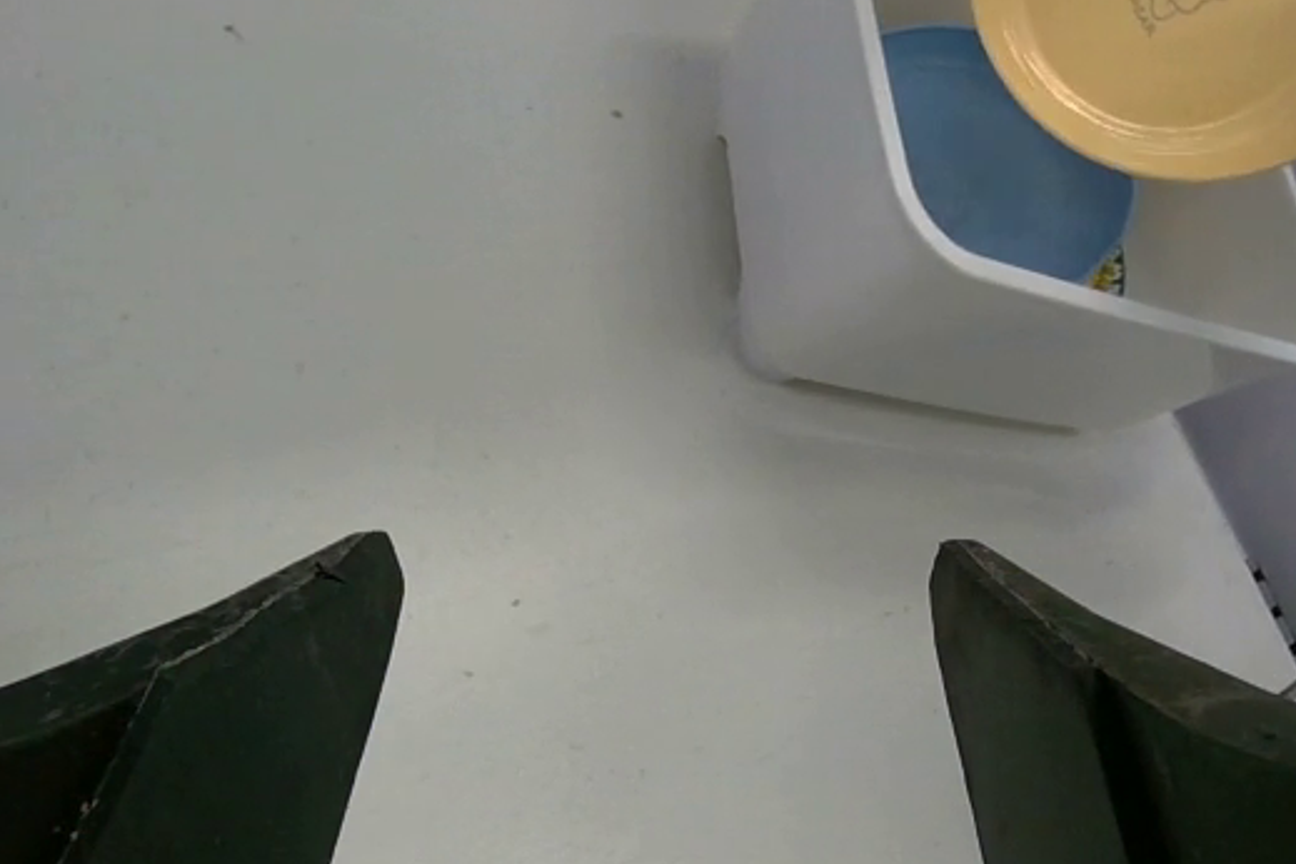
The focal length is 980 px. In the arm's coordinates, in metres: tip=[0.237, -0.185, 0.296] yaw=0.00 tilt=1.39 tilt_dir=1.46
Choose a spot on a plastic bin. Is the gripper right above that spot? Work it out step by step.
Plastic bin: pixel (860, 300)
Spot straight below the gripper: (306, 790)
Offset right in the image ~ 0.196 m
Offset up in the image ~ 0.226 m
Image right, in the arm's axes = (cos(yaw), sin(yaw)) = (cos(0.00), sin(0.00)) = (1.000, 0.000)
Image up, in the arm's axes = (-sin(yaw), cos(yaw)) = (0.000, 1.000)
Move = offset right * image right + offset up * image up = 0.196 * (1.000, 0.000) + 0.226 * (0.000, 1.000) = (0.196, 0.226) m
New position = tip + move = (0.237, -0.185) + (0.196, 0.226) = (0.433, 0.041) m
Length of the move = sqrt(0.196**2 + 0.226**2) = 0.299 m
Lined up (within 0.02 m)? 0.299 >= 0.02, so no
